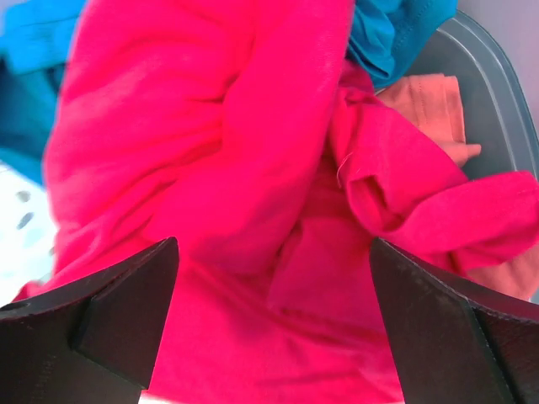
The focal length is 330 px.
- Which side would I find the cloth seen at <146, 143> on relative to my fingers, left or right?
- Left
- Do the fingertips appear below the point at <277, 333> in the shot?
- No
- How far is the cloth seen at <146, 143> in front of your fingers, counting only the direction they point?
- ~52 millimeters
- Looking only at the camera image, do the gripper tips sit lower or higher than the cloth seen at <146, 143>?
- Lower
